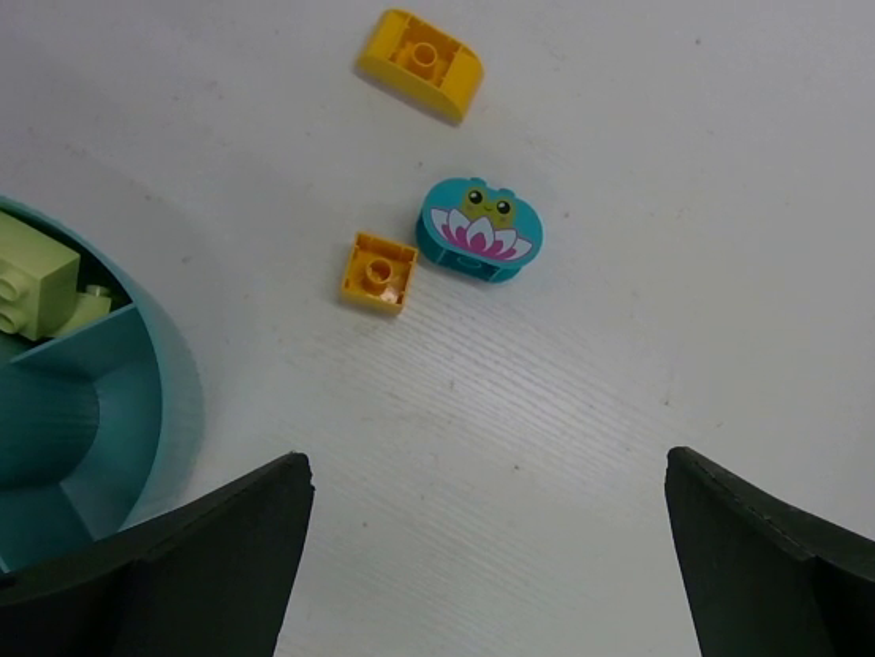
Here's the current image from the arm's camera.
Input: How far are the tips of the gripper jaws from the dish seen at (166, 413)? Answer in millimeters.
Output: approximately 130 millimetres
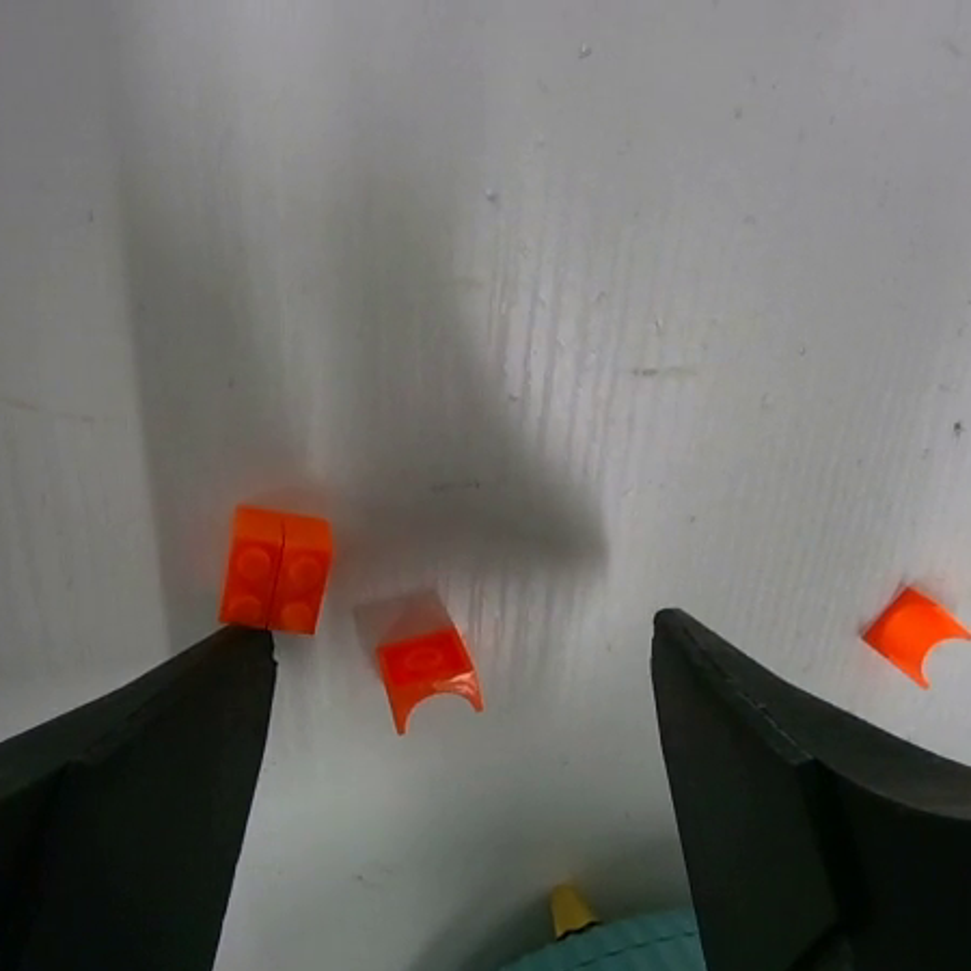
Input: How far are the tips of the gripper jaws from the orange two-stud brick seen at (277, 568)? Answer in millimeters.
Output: approximately 34 millimetres
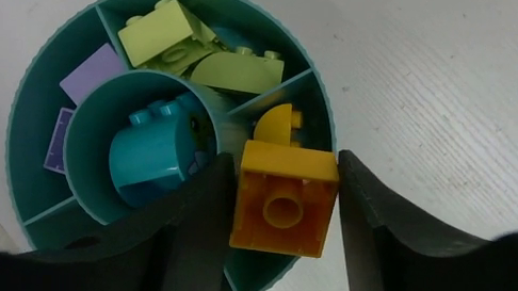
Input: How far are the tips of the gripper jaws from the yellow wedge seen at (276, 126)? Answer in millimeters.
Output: approximately 62 millimetres
